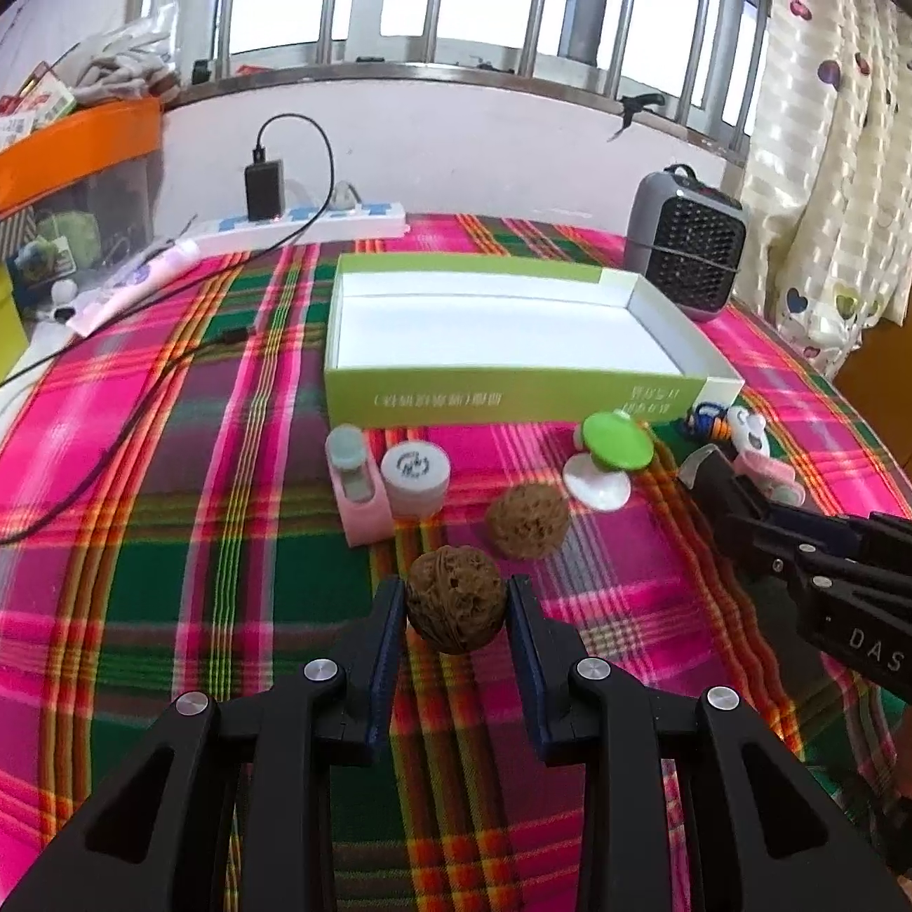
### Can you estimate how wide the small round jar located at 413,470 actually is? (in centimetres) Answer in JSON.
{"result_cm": 2.4}

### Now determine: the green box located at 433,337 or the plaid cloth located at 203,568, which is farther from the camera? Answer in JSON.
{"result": "green box"}

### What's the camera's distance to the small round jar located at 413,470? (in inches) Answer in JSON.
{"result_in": 6.4}

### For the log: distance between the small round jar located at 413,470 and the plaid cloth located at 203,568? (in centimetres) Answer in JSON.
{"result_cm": 9.2}

